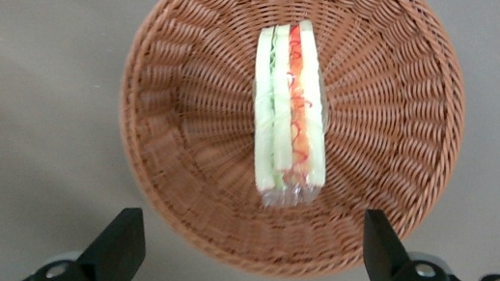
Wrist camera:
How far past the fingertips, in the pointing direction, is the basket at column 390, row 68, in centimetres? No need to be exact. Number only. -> 20
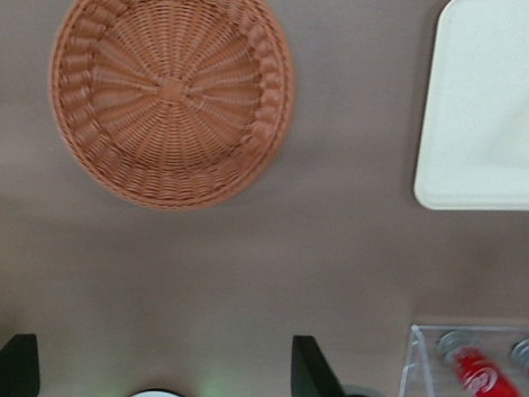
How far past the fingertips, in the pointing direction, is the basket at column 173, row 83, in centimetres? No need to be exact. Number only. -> 42
